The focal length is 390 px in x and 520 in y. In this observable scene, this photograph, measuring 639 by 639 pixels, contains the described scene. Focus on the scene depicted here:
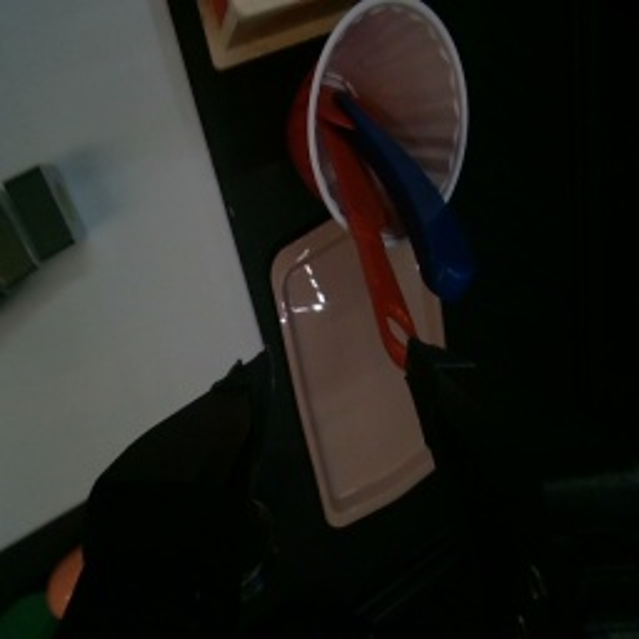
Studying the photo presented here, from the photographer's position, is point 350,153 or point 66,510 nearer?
point 350,153

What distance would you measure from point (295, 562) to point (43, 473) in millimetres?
224

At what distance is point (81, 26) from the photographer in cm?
24.6

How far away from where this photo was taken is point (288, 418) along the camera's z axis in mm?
349

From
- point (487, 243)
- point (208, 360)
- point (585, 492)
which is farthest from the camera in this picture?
point (487, 243)

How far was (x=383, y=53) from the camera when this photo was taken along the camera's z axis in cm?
24.8

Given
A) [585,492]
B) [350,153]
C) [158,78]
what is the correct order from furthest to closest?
[158,78]
[350,153]
[585,492]

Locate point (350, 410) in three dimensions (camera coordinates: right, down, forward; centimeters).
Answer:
(2.7, 6.4, 37.0)

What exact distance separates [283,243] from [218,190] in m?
0.06

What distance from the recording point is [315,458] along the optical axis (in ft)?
1.18

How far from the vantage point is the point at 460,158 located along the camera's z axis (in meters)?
0.23

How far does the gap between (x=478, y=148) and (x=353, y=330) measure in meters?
0.17

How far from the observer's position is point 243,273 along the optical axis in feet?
1.02

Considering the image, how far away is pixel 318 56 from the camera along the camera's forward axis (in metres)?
0.30

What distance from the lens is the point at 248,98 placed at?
288 mm

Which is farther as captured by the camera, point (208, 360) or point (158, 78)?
point (208, 360)

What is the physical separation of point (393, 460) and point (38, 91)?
0.36 meters

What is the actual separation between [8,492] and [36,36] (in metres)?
0.24

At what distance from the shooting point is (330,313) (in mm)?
344

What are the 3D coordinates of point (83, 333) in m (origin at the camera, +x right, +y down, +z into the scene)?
(-0.173, 0.007, 0.281)

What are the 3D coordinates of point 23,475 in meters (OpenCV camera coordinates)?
(-0.220, 0.086, 0.285)

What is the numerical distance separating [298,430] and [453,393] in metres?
0.26
